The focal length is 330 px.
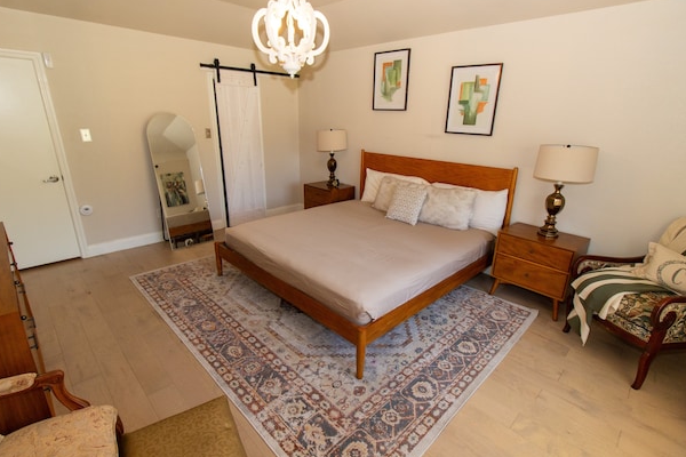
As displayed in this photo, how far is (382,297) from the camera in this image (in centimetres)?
204

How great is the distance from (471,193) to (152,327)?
297 cm

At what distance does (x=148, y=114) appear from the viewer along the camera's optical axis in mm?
3895

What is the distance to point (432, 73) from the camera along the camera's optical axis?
355 cm

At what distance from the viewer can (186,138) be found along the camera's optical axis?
165 inches

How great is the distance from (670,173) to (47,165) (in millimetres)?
5457

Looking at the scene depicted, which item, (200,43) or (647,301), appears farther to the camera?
(200,43)

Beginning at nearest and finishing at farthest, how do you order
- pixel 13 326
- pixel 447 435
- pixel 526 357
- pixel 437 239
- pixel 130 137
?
1. pixel 13 326
2. pixel 447 435
3. pixel 526 357
4. pixel 437 239
5. pixel 130 137

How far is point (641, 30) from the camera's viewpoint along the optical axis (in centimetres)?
236

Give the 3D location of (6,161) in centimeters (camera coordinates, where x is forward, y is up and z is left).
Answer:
(318, 63, 316)

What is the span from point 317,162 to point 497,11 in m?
3.06

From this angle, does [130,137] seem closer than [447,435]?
No

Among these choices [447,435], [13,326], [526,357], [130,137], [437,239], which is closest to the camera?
[13,326]

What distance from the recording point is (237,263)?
3046 millimetres

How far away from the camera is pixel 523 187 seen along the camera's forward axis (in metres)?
3.12

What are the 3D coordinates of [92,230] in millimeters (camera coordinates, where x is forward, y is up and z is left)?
(3776, -21, 2811)

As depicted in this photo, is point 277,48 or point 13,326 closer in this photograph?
point 13,326

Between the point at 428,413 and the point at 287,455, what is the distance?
780 mm

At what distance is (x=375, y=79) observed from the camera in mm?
4092

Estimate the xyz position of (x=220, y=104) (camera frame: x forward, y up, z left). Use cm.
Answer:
(446, 165, 163)

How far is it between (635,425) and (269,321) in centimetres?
236

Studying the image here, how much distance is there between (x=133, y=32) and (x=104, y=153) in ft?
4.36

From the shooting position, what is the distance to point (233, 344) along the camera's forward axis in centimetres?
238
